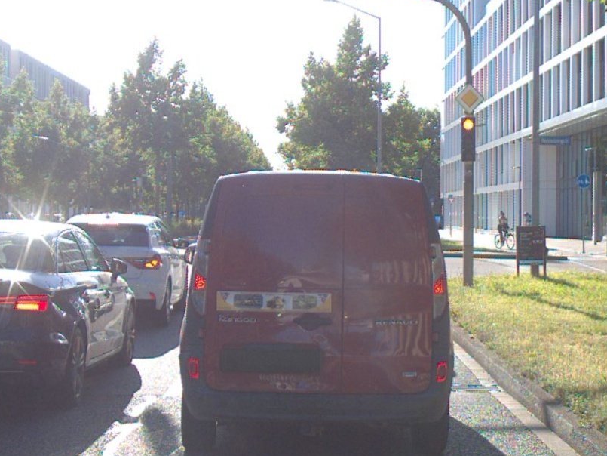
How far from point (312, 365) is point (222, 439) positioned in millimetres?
1034

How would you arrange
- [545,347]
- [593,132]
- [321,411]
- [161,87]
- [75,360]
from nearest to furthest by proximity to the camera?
[321,411] < [75,360] < [545,347] < [161,87] < [593,132]

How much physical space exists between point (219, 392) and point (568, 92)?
65010 mm

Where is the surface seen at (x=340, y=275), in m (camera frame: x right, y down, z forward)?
(0.23, 0.28, 7.50)

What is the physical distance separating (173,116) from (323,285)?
60711 millimetres

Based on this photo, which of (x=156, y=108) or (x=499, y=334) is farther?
(x=156, y=108)

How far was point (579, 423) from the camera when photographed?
857 centimetres

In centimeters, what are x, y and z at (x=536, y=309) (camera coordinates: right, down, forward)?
(344, 114, 1789)

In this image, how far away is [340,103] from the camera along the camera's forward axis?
219 ft

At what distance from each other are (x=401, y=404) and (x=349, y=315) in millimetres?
601

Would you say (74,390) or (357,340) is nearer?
(357,340)

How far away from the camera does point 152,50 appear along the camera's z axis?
69.4 m

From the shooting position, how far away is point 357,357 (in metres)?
7.46

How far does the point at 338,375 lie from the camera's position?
24.4ft

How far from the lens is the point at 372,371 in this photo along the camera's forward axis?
744 cm

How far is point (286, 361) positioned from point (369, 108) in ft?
195

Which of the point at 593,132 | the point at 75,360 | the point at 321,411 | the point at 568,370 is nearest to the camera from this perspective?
the point at 321,411

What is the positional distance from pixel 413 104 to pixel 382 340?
59.4 metres

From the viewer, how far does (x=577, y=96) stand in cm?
6746

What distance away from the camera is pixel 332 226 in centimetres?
749

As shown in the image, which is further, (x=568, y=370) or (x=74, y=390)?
(x=568, y=370)

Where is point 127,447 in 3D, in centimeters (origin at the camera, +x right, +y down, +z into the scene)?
(-116, 137, 807)

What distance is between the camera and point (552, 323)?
15072 millimetres
